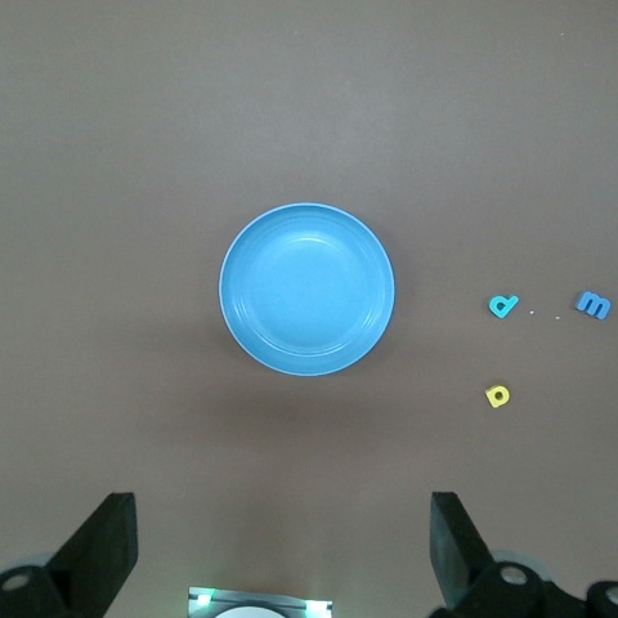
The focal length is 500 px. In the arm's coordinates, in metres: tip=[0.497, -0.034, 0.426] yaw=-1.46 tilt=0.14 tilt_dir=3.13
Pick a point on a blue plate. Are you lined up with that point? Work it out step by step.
Blue plate: pixel (305, 286)
Where the gripper would land: (314, 284)
Error right in the picture ≈ -0.010 m
Error up in the picture ≈ -0.002 m
Picture right, in the arm's axes = (cos(yaw), sin(yaw)) = (cos(-1.46), sin(-1.46)) = (0.111, -0.994)
Picture up, in the arm's axes = (-sin(yaw), cos(yaw)) = (0.994, 0.111)
Move = error right × picture right + error up × picture up = -0.010 × (0.111, -0.994) + (-0.002) × (0.994, 0.111) = (-0.003, 0.010) m
New position = tip + move = (0.497, -0.034) + (-0.003, 0.010) = (0.494, -0.024) m
Distance to move = √((-0.003)² + 0.010²) = 0.010 m
Lined up (within 0.02 m)? 0.010 < 0.02, so yes
